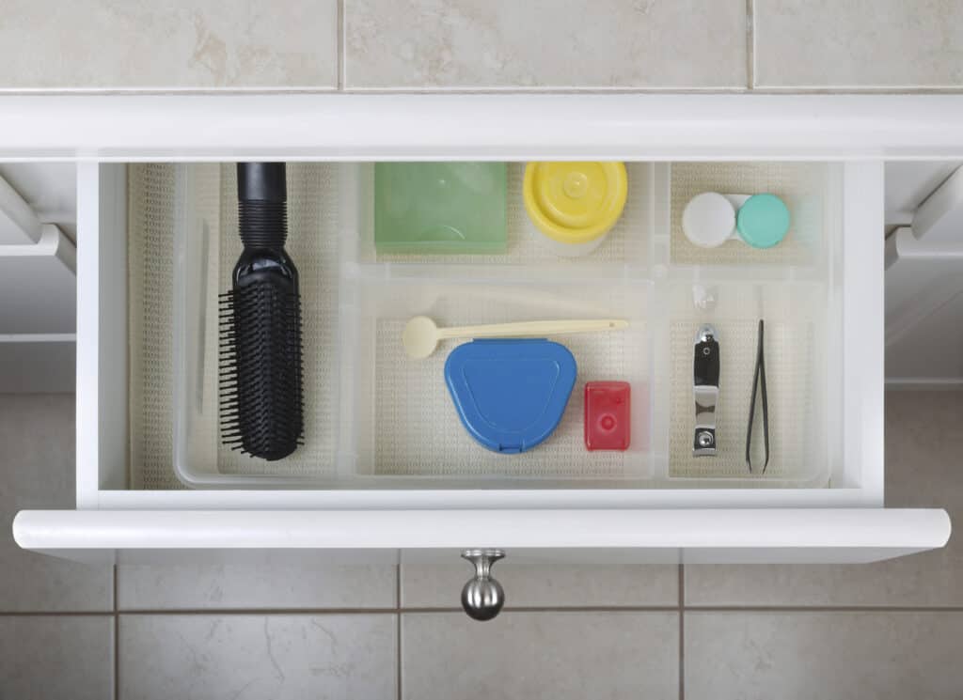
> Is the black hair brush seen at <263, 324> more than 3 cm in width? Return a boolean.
true
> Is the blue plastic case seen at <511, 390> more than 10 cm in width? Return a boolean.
false
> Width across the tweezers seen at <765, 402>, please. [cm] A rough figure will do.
1 cm
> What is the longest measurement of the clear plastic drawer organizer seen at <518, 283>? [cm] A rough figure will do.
43 cm
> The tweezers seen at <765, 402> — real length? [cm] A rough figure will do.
9 cm
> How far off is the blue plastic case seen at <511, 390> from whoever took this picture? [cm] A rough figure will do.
87 cm
